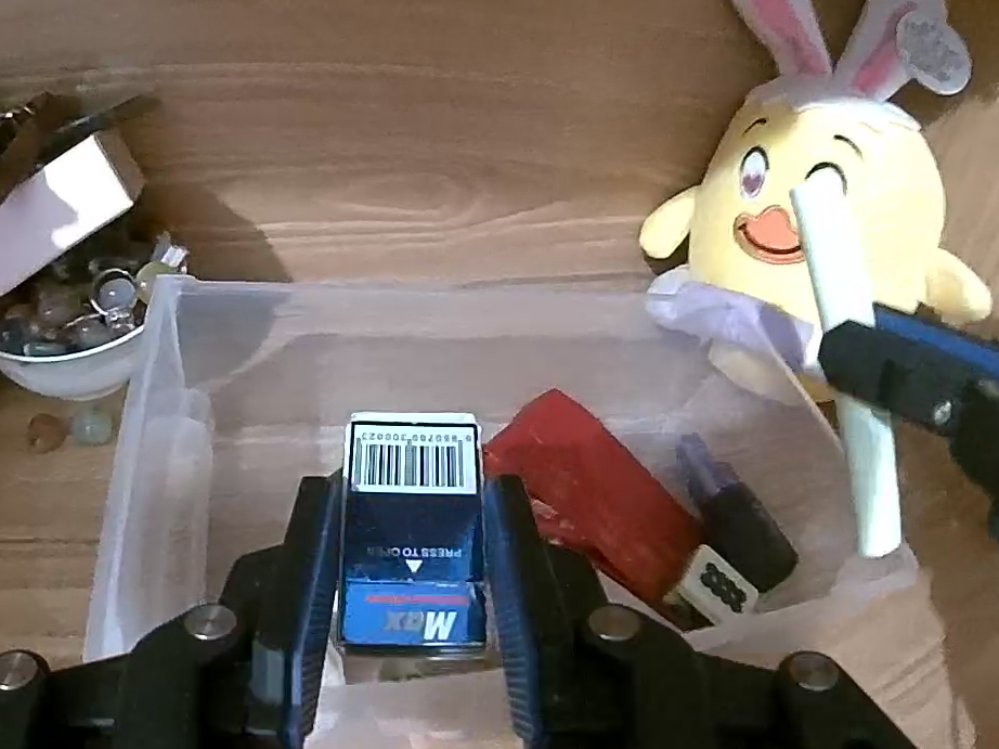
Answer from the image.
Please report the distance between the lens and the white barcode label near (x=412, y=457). 130mm
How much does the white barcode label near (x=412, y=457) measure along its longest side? 26mm
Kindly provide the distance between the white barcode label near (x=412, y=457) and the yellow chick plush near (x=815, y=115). 287mm
